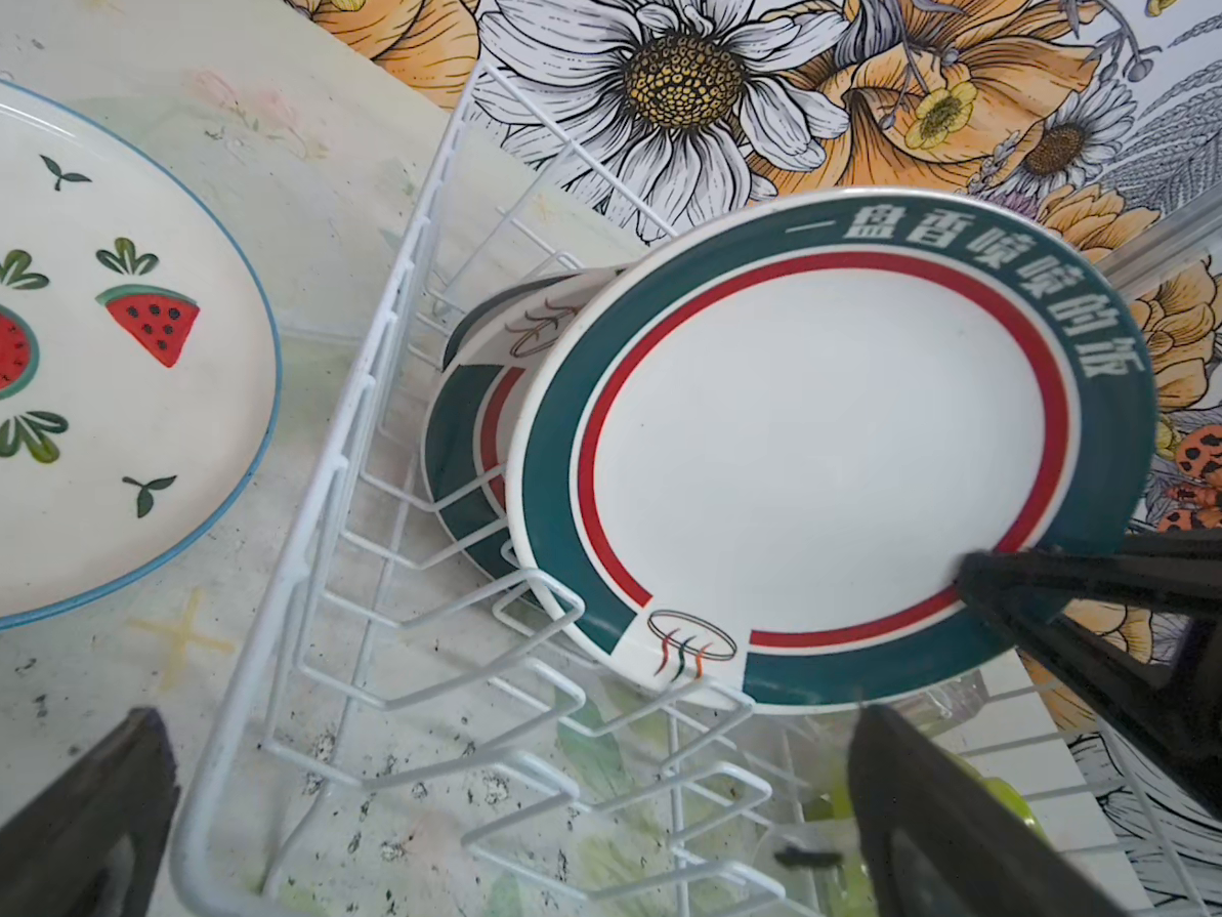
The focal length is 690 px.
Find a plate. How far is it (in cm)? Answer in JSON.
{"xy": [850, 391], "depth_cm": 20.9}
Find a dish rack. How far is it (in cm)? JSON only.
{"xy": [413, 691], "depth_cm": 26.0}
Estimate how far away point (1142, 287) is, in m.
0.774
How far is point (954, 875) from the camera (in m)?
0.076
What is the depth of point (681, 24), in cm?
55.8
